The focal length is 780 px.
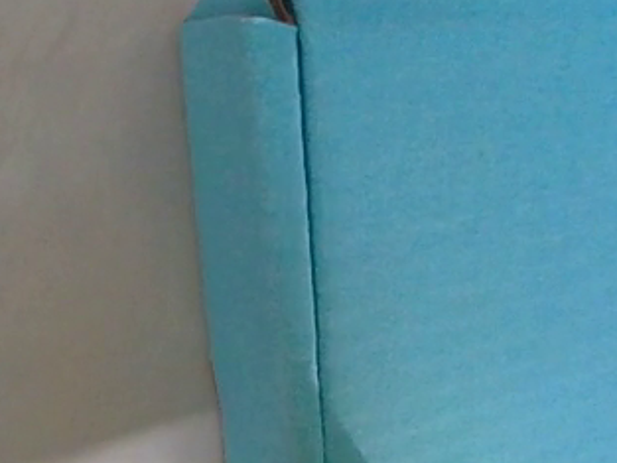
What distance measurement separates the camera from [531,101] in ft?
0.311

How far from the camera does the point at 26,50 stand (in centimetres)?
9.2

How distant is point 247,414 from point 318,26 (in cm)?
4.9

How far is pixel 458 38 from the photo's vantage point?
0.089m

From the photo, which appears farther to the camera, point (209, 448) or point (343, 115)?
point (209, 448)

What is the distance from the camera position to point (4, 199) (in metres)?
0.094

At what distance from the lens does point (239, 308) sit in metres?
0.095

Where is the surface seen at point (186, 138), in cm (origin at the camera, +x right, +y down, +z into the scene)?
(-1.6, -1.2, 10.2)

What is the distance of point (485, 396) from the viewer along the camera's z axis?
99 millimetres

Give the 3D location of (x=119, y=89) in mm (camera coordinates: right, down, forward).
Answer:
(-23, -17, 97)

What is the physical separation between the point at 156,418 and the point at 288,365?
30 millimetres

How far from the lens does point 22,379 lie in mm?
98

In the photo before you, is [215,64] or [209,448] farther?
[209,448]

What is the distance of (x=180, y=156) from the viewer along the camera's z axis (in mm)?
102

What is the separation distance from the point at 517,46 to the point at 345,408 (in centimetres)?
4.8

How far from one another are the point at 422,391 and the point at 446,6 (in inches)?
1.79

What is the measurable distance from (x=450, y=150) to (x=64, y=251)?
4.9 centimetres

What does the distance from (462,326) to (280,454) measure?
0.089 ft

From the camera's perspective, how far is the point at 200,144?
9.6cm

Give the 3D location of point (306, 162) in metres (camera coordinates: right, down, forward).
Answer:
(0.000, -0.007, 0.084)
